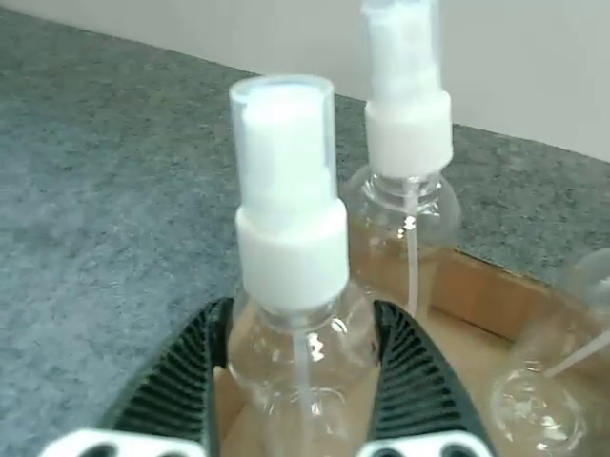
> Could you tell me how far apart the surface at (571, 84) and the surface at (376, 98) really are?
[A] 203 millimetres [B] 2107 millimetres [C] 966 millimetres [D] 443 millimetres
A
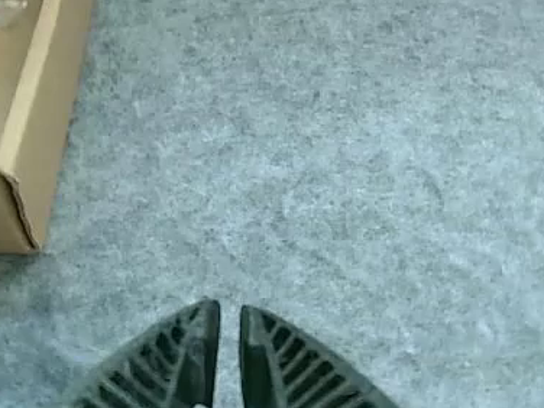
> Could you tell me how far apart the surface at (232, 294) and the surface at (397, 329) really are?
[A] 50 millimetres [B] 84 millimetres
A
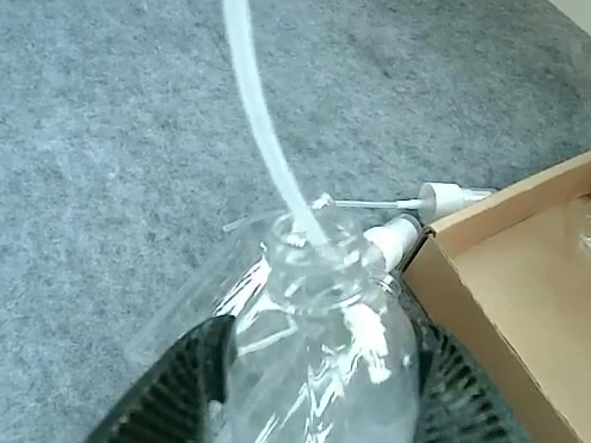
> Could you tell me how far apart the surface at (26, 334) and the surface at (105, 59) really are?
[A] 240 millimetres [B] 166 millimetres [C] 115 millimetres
B
